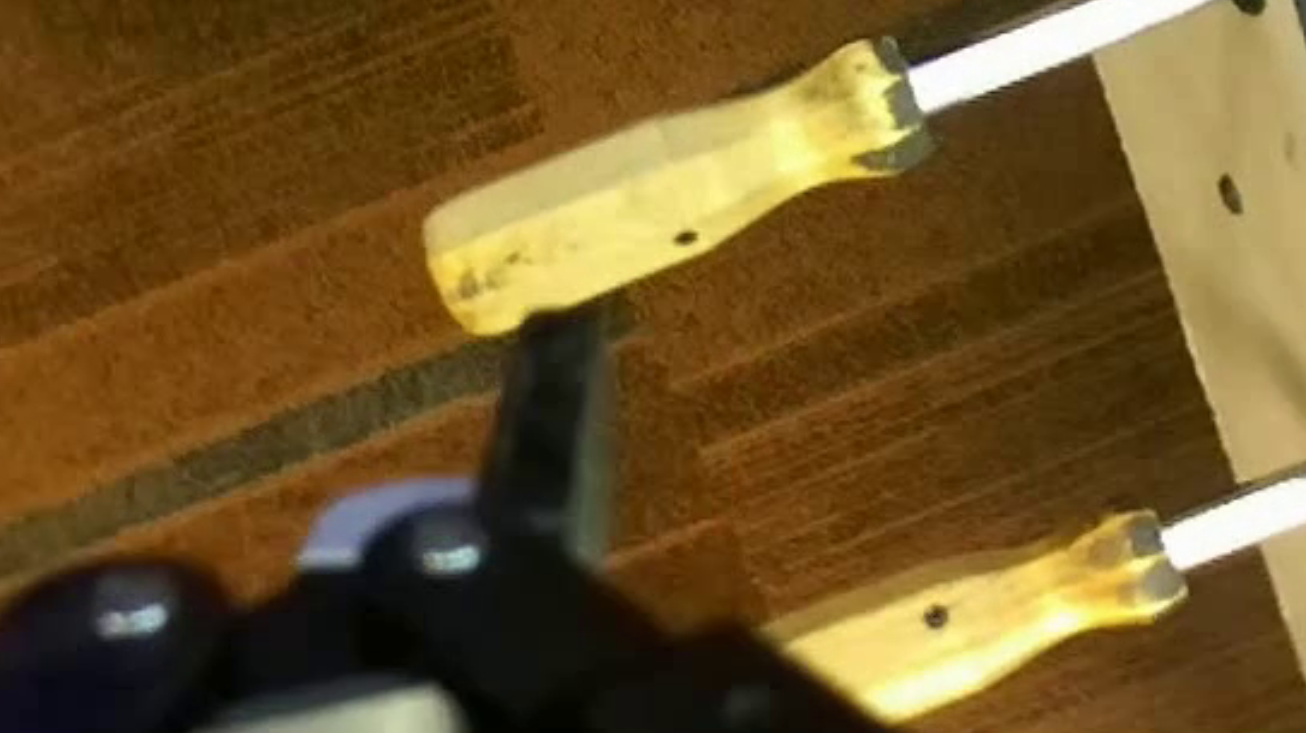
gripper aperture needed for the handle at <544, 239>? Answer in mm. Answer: The handle at <544, 239>: about 33mm.
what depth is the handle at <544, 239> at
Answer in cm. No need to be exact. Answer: The depth is 40cm.
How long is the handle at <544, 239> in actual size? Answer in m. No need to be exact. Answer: 0.12m end to end.
